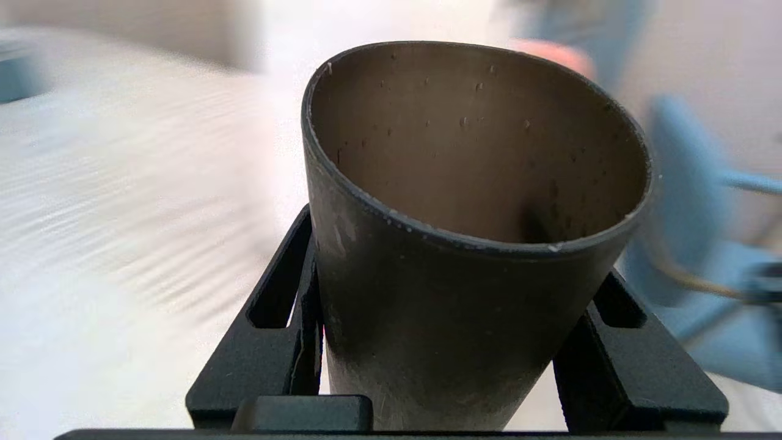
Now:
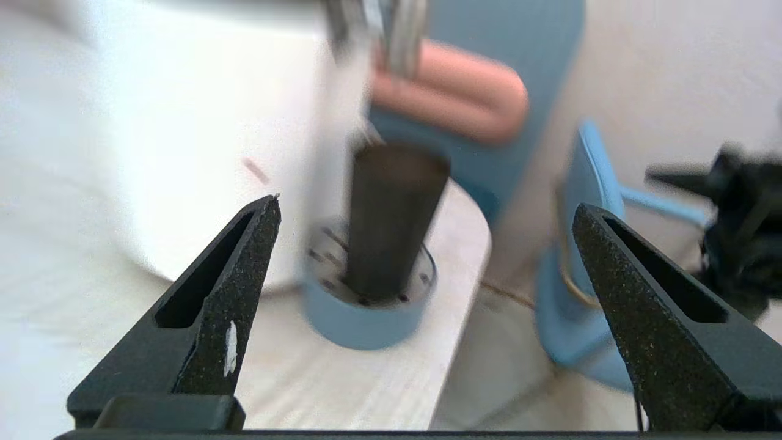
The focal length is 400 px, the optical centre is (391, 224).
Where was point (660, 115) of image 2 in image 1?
[741, 82]
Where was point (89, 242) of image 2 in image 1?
[224, 235]
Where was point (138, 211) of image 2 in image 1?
[289, 196]
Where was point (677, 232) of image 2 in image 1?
[768, 209]
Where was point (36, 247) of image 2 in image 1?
[178, 241]
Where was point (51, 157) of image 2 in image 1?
[165, 158]
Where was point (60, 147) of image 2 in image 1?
[169, 148]
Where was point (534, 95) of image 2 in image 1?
[598, 72]
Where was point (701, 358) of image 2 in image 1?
on the gripper
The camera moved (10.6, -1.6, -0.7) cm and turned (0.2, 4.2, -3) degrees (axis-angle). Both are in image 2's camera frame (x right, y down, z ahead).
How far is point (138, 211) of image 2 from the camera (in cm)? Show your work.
In image 1: (289, 196)
Lens distortion: small
Corrected for the turn = (289, 196) rotated by (-0.2, -4.2, 3) degrees = (259, 191)
Parallax in x = 259 - 138 = 121 px
Pixels from centre = 259 - 391 = -132 px
Depth = (focal length × move right - pixels from centre × move ahead) / parallax = (400 × 10.6 - (-132) × (-0.7)) / 121 = (4240 - 92.4) / 121 = 4147.6 / 121 = 34.3 cm
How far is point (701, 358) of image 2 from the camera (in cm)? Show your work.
In image 1: it moves with the camera, so can't triangulate
Estimated depth ≈ 7.5 cm
